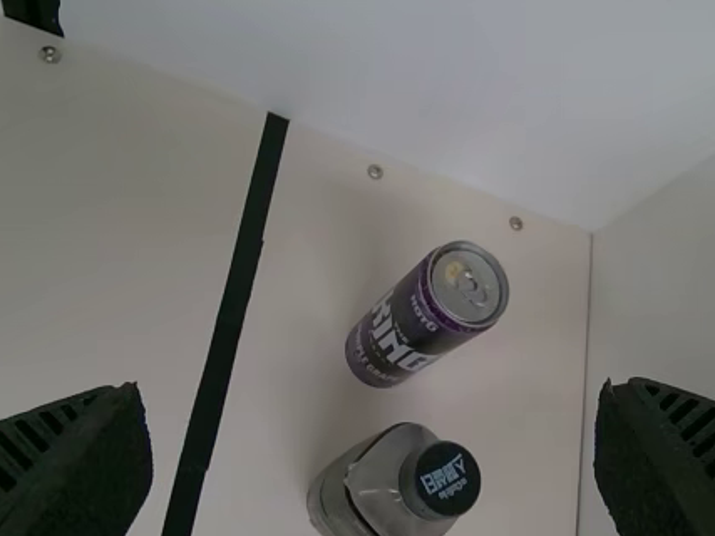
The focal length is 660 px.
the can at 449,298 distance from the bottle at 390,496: 11.7cm
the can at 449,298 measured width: 5.2cm
